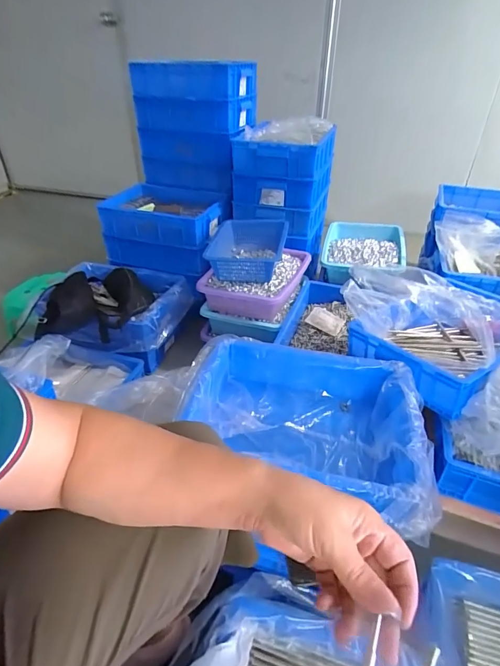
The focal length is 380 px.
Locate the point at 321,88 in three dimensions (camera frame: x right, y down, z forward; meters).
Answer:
(0.385, -1.327, 2.034)

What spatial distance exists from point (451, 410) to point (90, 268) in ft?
4.20

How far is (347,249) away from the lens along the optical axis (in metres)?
1.41

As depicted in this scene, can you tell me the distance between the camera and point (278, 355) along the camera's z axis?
849mm

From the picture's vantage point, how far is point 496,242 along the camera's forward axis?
1159 millimetres

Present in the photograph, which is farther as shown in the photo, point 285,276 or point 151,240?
point 151,240

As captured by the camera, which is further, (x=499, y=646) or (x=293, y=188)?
(x=293, y=188)

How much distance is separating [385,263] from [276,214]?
42.2 centimetres

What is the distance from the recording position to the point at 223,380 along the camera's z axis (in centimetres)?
85.6

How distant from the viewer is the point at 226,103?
57.10 inches

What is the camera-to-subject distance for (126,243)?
1433mm

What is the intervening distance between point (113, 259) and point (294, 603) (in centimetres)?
128.4

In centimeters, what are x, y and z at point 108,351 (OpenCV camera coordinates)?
(-44.6, 5.6, 119.3)

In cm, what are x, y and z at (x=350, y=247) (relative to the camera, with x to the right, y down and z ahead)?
(37.7, -32.3, 141.6)

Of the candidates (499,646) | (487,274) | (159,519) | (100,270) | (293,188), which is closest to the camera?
(159,519)

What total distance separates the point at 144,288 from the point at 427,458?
3.140 ft

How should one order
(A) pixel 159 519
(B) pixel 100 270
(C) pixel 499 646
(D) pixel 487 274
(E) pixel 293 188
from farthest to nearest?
1. (B) pixel 100 270
2. (E) pixel 293 188
3. (D) pixel 487 274
4. (C) pixel 499 646
5. (A) pixel 159 519

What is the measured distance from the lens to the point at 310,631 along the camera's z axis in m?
0.53

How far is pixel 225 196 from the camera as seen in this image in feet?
5.22

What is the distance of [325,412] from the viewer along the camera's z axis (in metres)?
0.83

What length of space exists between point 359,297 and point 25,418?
775mm

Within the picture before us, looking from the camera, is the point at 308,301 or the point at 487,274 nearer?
the point at 487,274

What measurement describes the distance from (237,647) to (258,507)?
14.03 inches
